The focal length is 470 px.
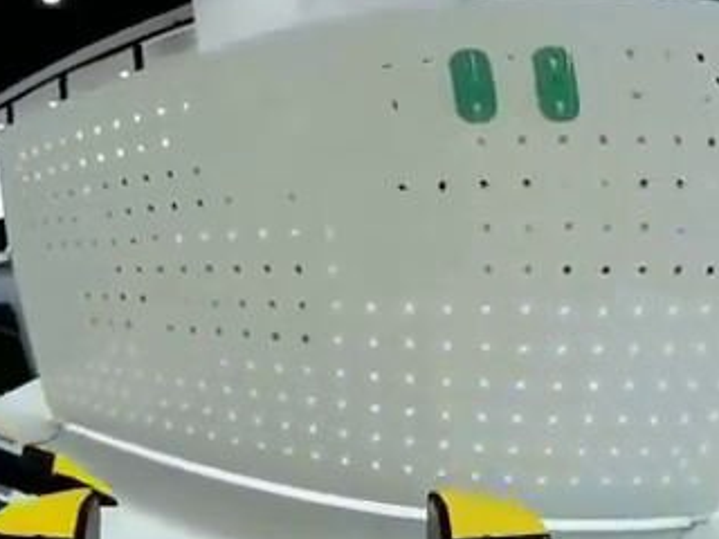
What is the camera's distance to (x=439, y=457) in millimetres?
328

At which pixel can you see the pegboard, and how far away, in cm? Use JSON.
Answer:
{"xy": [437, 284], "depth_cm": 30.1}

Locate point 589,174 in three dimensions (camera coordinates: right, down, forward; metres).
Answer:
(0.139, -0.056, 0.256)

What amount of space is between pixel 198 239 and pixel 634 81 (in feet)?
1.066

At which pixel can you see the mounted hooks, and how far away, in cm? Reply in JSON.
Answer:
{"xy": [475, 86], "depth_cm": 26.5}

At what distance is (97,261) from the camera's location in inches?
15.35

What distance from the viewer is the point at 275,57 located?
296mm

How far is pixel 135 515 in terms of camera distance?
340 mm

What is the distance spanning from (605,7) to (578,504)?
13.14 inches

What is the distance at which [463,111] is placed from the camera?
0.271 metres

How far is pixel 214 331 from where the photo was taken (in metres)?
0.364

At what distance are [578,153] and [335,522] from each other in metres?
0.318

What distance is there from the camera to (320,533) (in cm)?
33.2

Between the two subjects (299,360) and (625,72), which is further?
(299,360)

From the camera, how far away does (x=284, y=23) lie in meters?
2.429

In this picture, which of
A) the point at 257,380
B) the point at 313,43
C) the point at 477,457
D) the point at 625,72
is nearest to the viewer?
the point at 625,72

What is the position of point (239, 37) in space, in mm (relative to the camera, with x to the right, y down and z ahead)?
(-658, -1390, 2519)

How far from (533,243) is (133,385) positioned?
37.1 cm

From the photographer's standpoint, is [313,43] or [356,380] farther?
[356,380]
